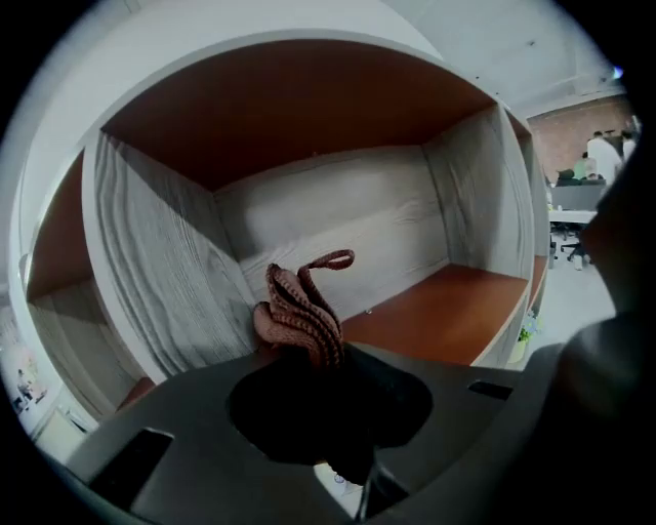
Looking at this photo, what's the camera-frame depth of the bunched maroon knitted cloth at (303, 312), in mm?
95 millimeters
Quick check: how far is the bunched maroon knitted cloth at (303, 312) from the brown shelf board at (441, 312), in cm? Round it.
16 centimeters
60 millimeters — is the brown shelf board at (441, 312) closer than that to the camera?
no
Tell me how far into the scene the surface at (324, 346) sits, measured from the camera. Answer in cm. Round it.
9 centimeters
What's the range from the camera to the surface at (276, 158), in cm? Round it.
14 centimeters
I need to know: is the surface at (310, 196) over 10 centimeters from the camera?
yes
